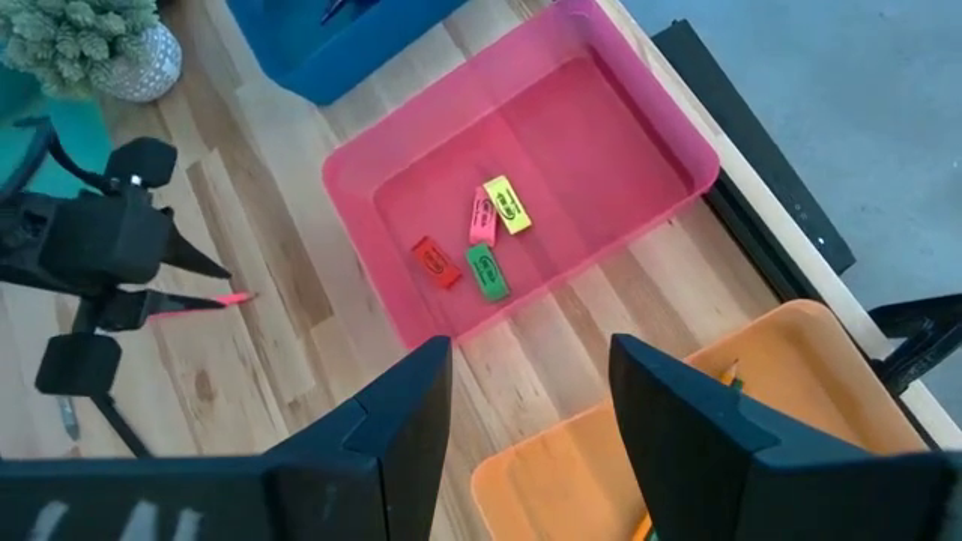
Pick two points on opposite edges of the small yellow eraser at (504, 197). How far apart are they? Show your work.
True size: about 5.0 cm
Edges: (494, 179), (522, 231)
Size in the image = sqrt((522 - 494)^2 + (231 - 179)^2) = 59 px
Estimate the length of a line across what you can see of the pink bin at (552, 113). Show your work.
True size: about 26.0 cm
Edges: (369, 271), (655, 80)
Size in the image = sqrt((655 - 369)^2 + (271 - 80)^2) = 344 px
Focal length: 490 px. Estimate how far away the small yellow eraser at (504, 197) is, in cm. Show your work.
Distance from the camera = focal length * true size / size in the image = 490 * 5.0 / 59 = 41.5 cm
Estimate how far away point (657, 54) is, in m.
0.41
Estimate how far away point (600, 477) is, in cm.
37.0
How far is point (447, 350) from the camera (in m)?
0.10
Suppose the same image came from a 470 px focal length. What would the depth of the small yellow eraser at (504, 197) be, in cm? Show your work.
Distance from the camera = focal length * true size / size in the image = 470 * 5.0 / 59 = 39.8 cm
